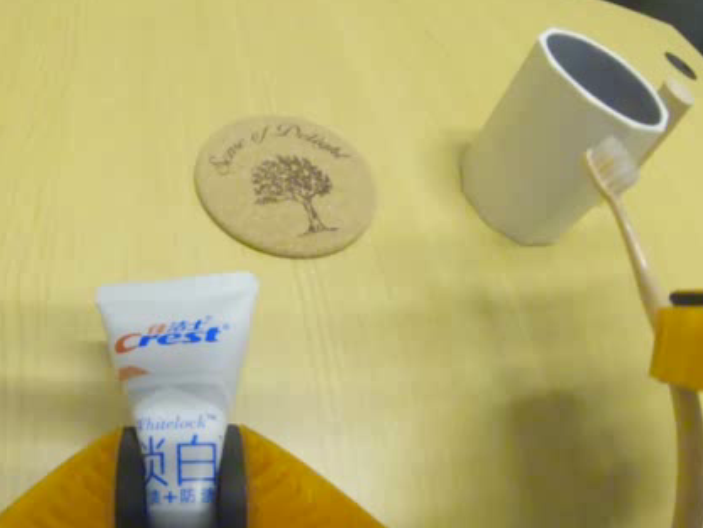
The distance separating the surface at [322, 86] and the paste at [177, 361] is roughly 27.7 cm.
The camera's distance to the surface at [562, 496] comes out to 24.0 cm.
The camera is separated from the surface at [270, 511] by 11.0 cm.
